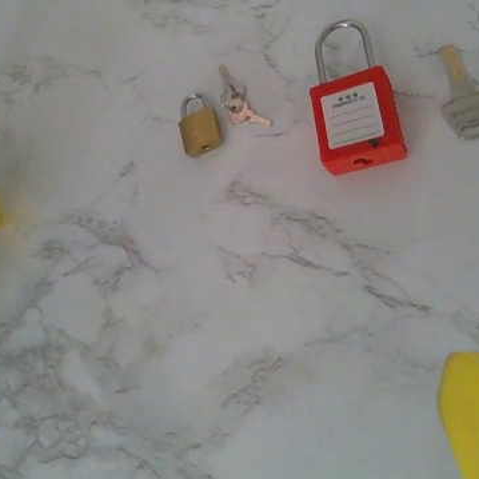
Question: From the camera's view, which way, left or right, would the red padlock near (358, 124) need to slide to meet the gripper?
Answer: left

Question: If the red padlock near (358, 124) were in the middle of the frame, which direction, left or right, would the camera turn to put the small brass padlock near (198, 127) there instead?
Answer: left

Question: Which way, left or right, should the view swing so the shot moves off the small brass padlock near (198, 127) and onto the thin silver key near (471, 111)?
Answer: right

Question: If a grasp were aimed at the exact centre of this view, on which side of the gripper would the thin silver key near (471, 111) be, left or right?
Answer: right

